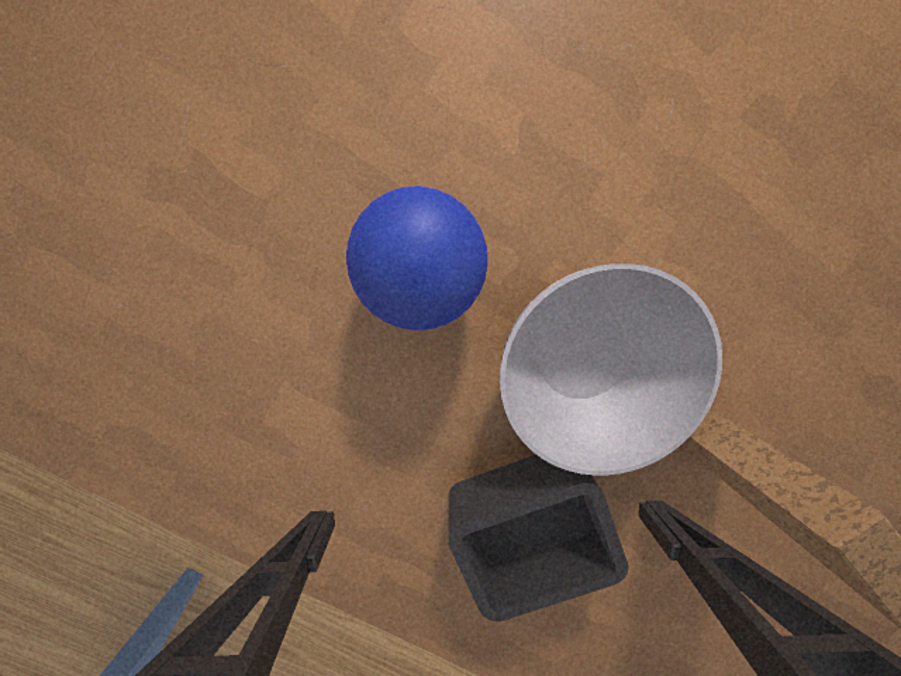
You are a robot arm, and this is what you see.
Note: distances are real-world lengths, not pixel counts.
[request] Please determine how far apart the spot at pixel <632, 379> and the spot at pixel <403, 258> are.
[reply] Around 13.1 centimetres
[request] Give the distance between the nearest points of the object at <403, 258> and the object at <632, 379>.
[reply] Around 1.9 centimetres
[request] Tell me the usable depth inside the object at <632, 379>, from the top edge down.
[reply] Around 3.1 centimetres
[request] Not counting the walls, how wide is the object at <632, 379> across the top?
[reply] Around 8.8 centimetres
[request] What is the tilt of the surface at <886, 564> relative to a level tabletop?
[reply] Around 0°
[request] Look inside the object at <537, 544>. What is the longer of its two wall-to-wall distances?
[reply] Around 6.5 centimetres
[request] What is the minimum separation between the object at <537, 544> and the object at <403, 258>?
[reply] Around 9.1 centimetres
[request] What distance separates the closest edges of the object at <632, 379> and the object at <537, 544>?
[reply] Around 0.7 centimetres
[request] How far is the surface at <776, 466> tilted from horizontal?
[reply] Around 90°
